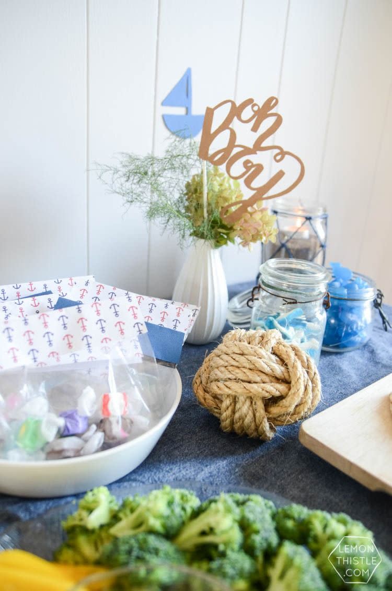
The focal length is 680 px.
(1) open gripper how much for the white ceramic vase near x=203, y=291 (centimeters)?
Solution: It's about 7.5 cm across.
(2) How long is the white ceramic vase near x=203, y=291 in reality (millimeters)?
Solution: About 145 mm.
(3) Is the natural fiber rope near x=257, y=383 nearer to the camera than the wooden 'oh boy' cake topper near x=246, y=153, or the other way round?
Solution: The natural fiber rope is closer to the camera.
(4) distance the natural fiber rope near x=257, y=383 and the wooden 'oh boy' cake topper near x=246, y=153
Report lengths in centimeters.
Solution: Close to 31.0 cm.
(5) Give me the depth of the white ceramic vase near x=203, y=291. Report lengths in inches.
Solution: It's about 37.5 in away.
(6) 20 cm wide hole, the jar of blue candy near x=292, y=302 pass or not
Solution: Yep.
